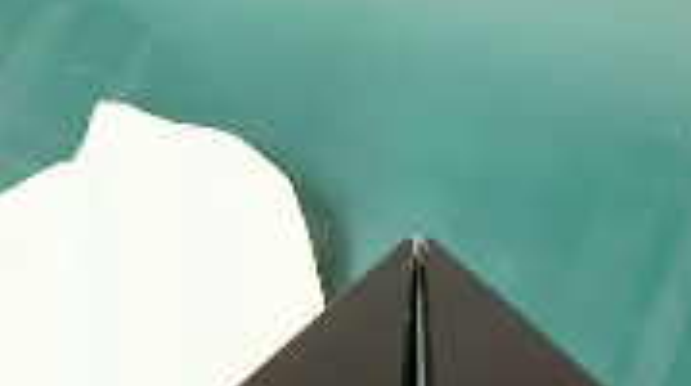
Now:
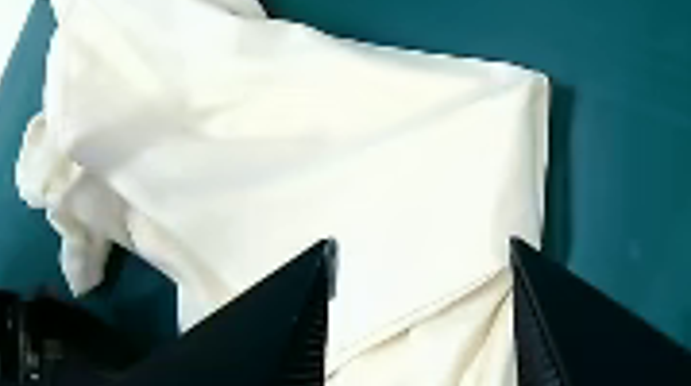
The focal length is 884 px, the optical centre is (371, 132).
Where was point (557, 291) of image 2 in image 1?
on the gripper
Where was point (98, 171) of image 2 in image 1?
out of view
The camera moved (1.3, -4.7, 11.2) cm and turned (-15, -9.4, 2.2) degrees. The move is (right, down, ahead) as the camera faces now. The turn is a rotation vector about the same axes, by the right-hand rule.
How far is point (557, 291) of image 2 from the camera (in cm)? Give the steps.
Same point in image 1: it moves with the camera, so can't triangulate
Depth ≈ 14.4 cm
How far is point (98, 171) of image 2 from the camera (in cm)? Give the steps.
Same point in image 1: out of view, so can't triangulate
Depth ≈ 53.2 cm
